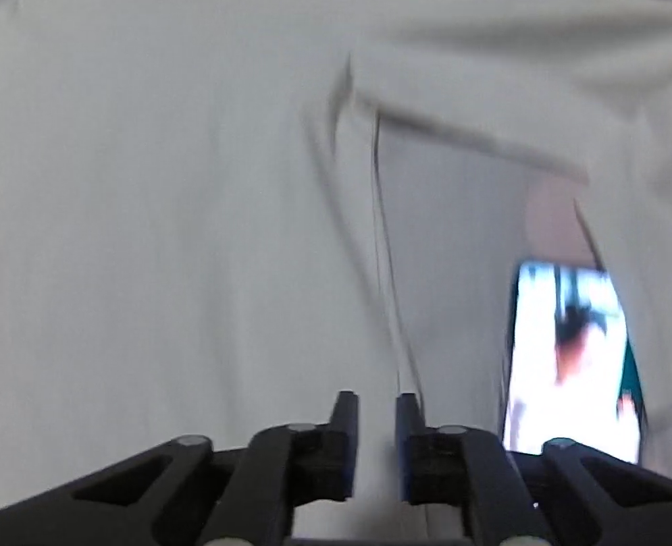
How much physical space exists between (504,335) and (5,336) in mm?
254

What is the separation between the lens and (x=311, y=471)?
0.086 m

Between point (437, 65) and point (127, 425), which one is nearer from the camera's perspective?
point (127, 425)

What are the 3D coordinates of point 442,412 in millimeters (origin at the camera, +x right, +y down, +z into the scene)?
(43, 57, 195)

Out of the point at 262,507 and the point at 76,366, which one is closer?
the point at 262,507

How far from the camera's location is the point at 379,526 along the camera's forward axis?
0.532ft

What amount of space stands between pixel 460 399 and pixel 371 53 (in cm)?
19.2

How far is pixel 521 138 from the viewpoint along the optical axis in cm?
23.7

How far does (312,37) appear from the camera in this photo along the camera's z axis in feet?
0.900

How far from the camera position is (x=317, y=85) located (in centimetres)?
25.7

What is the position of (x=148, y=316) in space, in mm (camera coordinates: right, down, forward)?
(-87, 20, 217)

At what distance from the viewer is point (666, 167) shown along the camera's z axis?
0.698ft

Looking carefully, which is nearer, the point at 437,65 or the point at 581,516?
the point at 581,516

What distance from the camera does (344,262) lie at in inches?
8.52

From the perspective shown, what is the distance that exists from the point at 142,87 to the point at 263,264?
0.154 m

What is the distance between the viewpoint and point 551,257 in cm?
21.5

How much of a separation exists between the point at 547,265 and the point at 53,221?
0.261m
